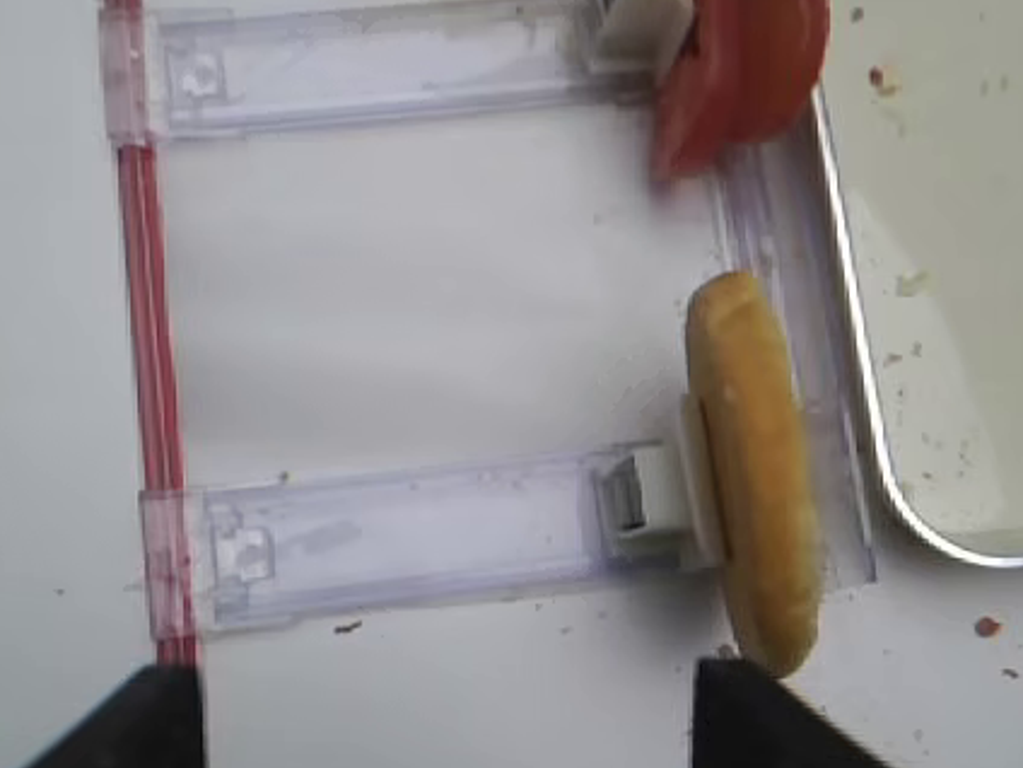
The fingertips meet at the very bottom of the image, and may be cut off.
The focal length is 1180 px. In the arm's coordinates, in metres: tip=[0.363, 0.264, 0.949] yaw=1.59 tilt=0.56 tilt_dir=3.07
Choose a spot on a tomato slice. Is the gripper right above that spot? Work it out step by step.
Tomato slice: at (698, 95)
Spot straight below the gripper: (395, 711)
Error right in the picture ≈ 0.073 m
Error up in the picture ≈ 0.149 m
Picture right, in the arm's axes = (cos(yaw), sin(yaw)) = (cos(1.59), sin(1.59)) = (-0.019, 1.000)
Picture up, in the arm's axes = (-sin(yaw), cos(yaw)) = (-1.000, -0.019)
Move = error right × picture right + error up × picture up = 0.073 × (-0.019, 1.000) + 0.149 × (-1.000, -0.019) = (-0.150, 0.070) m
New position = tip + move = (0.363, 0.264) + (-0.150, 0.070) = (0.213, 0.334) m
Length of the move = √((-0.150)² + 0.070²) = 0.166 m
Lined up (within 0.02 m)? 0.166 ≥ 0.02, so no
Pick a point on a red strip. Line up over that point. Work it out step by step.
Red strip: at (136, 160)
Spot straight below the gripper: (395, 711)
Error right in the picture ≈ -0.071 m
Error up in the picture ≈ 0.149 m
Picture right, in the arm's axes = (cos(yaw), sin(yaw)) = (cos(1.59), sin(1.59)) = (-0.019, 1.000)
Picture up, in the arm's axes = (-sin(yaw), cos(yaw)) = (-1.000, -0.019)
Move = error right × picture right + error up × picture up = -0.071 × (-0.019, 1.000) + 0.149 × (-1.000, -0.019) = (-0.148, -0.074) m
New position = tip + move = (0.363, 0.264) + (-0.148, -0.074) = (0.215, 0.190) m
Length of the move = √((-0.148)² + (-0.074)²) = 0.165 m
Lined up already (within 0.02 m)? 0.165 ≥ 0.02, so no
